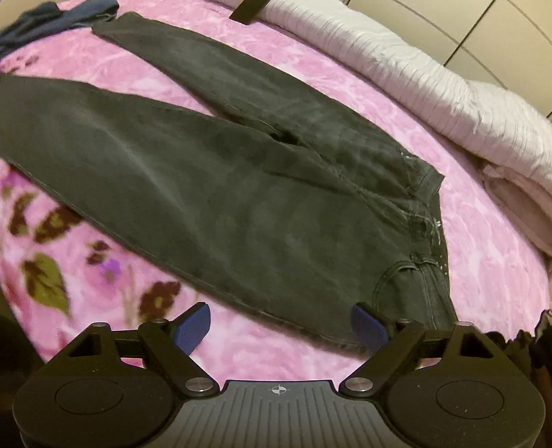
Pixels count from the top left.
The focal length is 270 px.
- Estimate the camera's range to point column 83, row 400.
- Roughly 0.040 metres from the viewpoint.
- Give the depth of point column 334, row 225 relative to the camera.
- Maybe 0.318 metres.
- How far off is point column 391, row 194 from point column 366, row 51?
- That's roughly 0.458 metres.
